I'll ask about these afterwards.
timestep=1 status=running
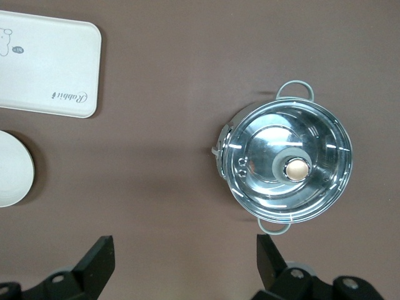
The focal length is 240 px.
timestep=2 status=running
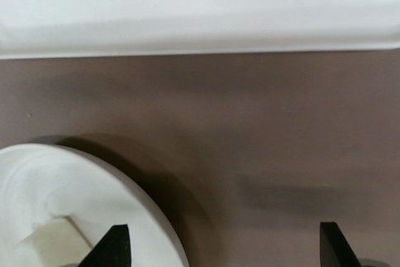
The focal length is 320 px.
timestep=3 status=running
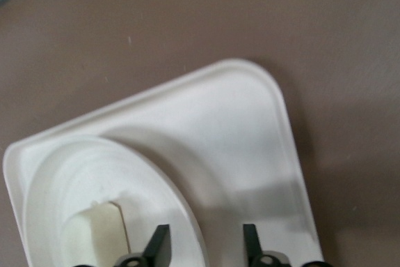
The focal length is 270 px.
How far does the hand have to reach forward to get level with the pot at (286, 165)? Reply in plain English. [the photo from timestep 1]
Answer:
Looks like 0.247 metres.
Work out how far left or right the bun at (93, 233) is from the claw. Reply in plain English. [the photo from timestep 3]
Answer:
About 0.094 metres to the left.
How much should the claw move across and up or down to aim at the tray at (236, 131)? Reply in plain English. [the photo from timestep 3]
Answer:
Needs 0.020 metres to the right and 0.062 metres up to point at the tray at (236, 131).
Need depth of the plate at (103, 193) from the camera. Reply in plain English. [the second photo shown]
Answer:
Its depth is about 0.217 metres.
